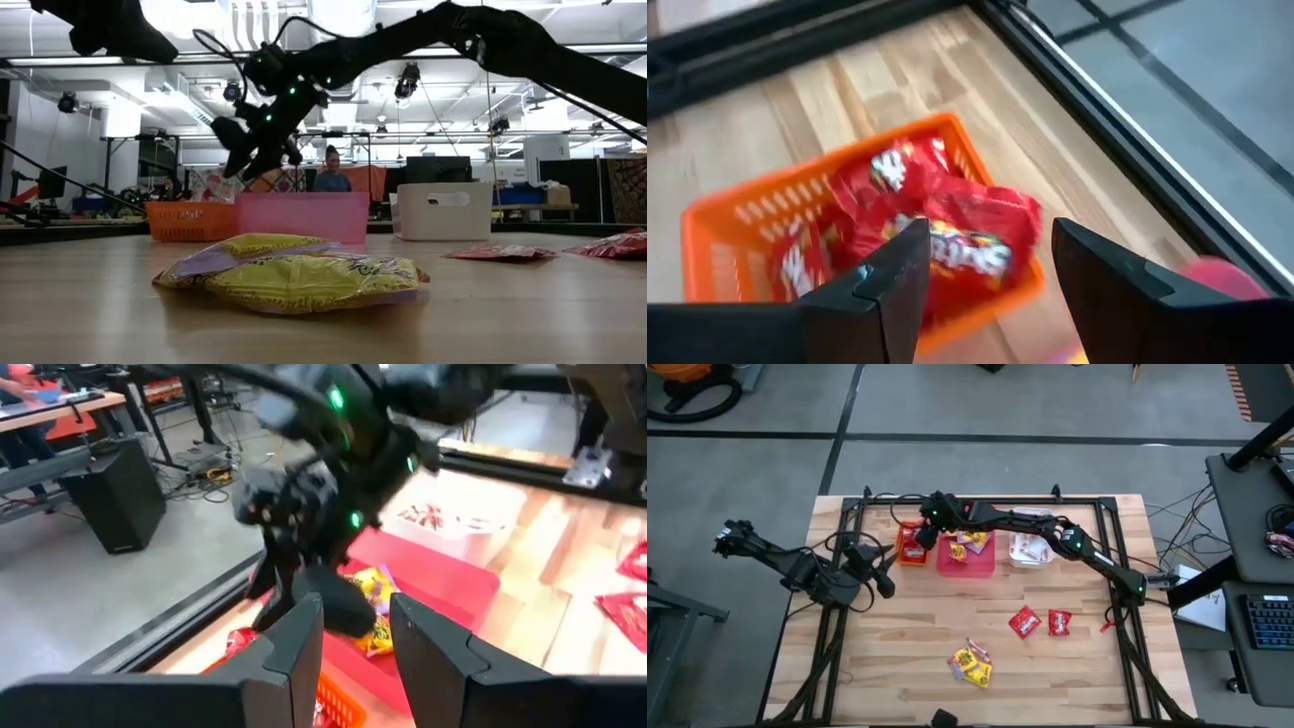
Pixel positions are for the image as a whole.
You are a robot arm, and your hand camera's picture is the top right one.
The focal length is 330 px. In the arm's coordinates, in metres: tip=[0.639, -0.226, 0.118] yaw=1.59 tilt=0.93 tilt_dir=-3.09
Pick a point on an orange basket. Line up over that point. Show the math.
Orange basket: pixel (707, 219)
Going straight down, the gripper lands at: (996, 275)
Error right in the picture ~ -0.143 m
Error up in the picture ~ 0.028 m
Picture right, in the arm's axes = (cos(yaw), sin(yaw)) = (cos(1.59), sin(1.59)) = (-0.019, 1.000)
Picture up, in the arm's axes = (-sin(yaw), cos(yaw)) = (-1.000, -0.019)
Move = error right * picture right + error up * picture up = -0.143 * (-0.019, 1.000) + 0.028 * (-1.000, -0.019) = (-0.025, -0.144) m
Target = tip + move = (0.639, -0.226) + (-0.025, -0.144) = (0.614, -0.370) m
Length of the move = sqrt((-0.025)**2 + (-0.144)**2) = 0.146 m
Lined up before the move (within 0.02 m)? 0.146 >= 0.02, so no
